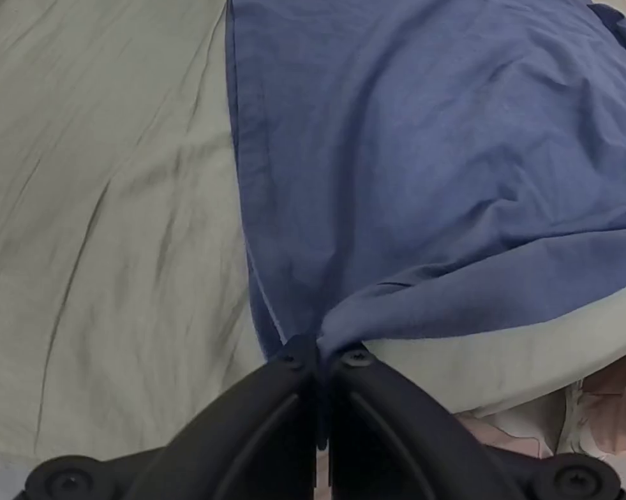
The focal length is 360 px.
Does the gap between the lens and the spot at pixel <89, 48> exceed 0.2 metres? Return a boolean. True
Report the depth value at the spot at pixel <396, 1>. Close to 0.298 metres.
Report the depth value at the spot at pixel <468, 177>. Close to 0.218 metres.
Estimate the distance between the camera and the spot at pixel <524, 129>. I'd estimate 0.235 metres.
Please tell me whether the spot at pixel <496, 144> or the spot at pixel <30, 243> is farther from the camera. Looks like the spot at pixel <496, 144>.
what depth is the spot at pixel <362, 245> at 0.200 metres.
In the actual world, the spot at pixel <496, 144> is how far from the spot at pixel <524, 129>? Best guess: 0.037 metres.
Kindly provide the distance between the spot at pixel <30, 243> and the spot at pixel <396, 1>. Close to 0.381 metres.
